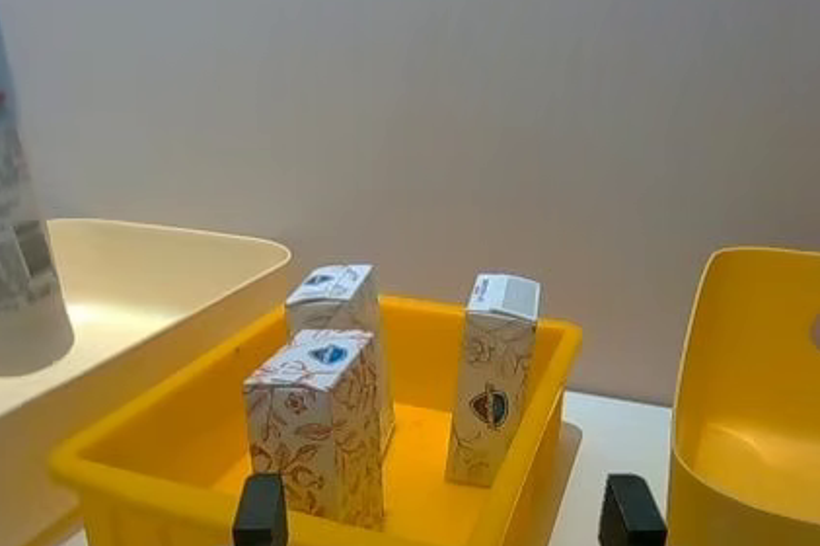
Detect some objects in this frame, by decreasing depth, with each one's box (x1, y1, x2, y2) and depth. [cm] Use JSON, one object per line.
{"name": "small patterned box", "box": [284, 265, 393, 450], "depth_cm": 38.0}
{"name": "small patterned box", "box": [446, 275, 540, 488], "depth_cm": 37.0}
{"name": "small patterned box", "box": [243, 330, 384, 528], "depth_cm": 29.0}

